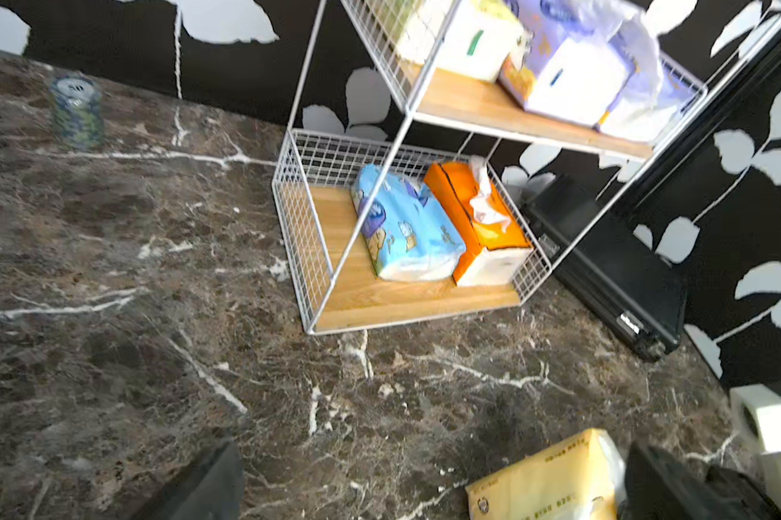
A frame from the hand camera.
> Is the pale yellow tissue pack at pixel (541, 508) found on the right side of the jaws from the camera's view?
Yes.
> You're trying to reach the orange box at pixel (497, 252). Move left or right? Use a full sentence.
To grasp the orange box at pixel (497, 252), the jaws have to slide right.
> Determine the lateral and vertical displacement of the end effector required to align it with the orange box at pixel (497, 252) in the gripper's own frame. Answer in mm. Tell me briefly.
Move the gripper 68 millimetres right and 149 millimetres down.
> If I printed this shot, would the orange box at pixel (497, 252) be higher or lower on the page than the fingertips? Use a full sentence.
In the shot, the orange box at pixel (497, 252) appears higher than the fingertips.
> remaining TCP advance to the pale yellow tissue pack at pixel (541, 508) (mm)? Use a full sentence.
The along-axis distance from the fingertips to the pale yellow tissue pack at pixel (541, 508) works out to 119 millimetres.
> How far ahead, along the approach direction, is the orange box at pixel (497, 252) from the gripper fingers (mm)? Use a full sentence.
Depth-wise, along the approach, the orange box at pixel (497, 252) lies in front of the fingers by 366 millimetres.
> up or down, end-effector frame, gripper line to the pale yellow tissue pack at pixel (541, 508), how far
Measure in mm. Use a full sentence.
In the wrist camera image, the vertical offset of the pale yellow tissue pack at pixel (541, 508) from the gripper's pointing line is 214 millimetres down.
